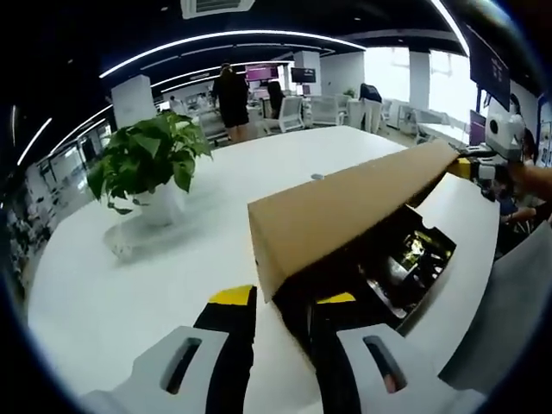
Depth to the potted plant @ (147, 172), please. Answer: 31.3 cm.
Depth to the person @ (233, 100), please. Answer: 233.5 cm.
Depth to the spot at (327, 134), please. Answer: 100.1 cm.
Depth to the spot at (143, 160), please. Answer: 29.6 cm.
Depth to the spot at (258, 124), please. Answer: 283.2 cm.
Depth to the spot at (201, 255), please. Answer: 35.6 cm.
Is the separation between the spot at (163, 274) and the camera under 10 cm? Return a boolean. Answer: False
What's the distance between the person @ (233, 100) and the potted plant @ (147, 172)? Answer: 255.5 cm.
